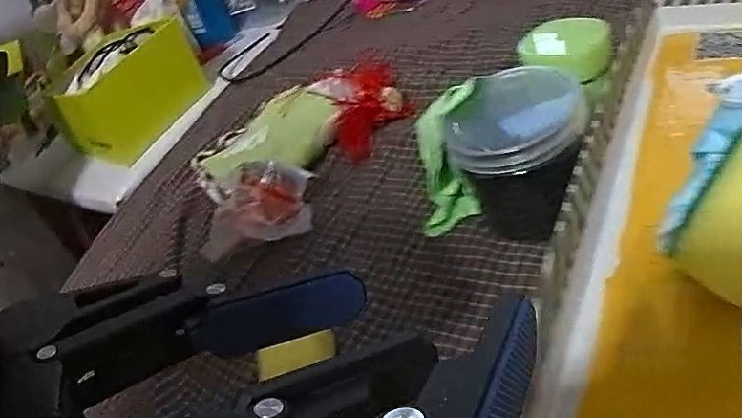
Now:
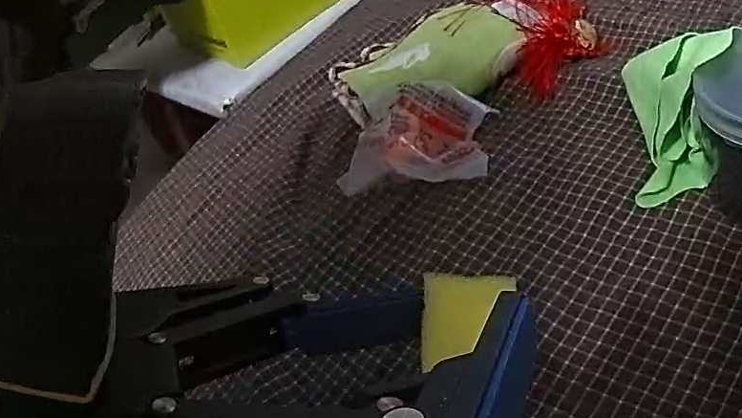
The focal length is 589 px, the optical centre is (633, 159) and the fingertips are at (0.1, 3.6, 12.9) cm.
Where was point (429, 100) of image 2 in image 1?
[265, 175]
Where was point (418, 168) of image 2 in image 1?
[262, 231]
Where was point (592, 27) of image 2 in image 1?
[399, 92]
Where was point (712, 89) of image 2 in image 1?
[455, 133]
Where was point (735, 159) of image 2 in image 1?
[490, 186]
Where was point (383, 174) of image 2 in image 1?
[237, 240]
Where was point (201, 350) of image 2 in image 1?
[100, 361]
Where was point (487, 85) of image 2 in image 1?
[314, 155]
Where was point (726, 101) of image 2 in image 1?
[470, 140]
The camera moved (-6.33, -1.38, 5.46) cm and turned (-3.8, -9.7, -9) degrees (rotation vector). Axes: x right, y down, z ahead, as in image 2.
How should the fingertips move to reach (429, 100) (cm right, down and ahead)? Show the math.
In image 1: (265, 175)
Lens distortion: too large to triangulate
Depth ≈ 29.0 cm
Right of the camera ≈ -10.6 cm
Down from the camera ≈ -3.0 cm
From the fingertips = (right, down, depth) - fingertips = (-10.6, -3.0, 29.0) - (0.1, 3.6, 12.9) = (-10.7, -6.6, 16.1) cm
Between the fingers? no
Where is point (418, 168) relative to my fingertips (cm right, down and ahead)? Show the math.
In image 1: (262, 231)
Lens distortion: too large to triangulate
Depth ≈ 27.0 cm
Right of the camera ≈ -10.4 cm
Down from the camera ≈ 0.5 cm
From the fingertips = (right, down, depth) - fingertips = (-10.4, 0.5, 27.0) - (0.1, 3.6, 12.9) = (-10.5, -3.1, 14.1) cm
Between the fingers? no
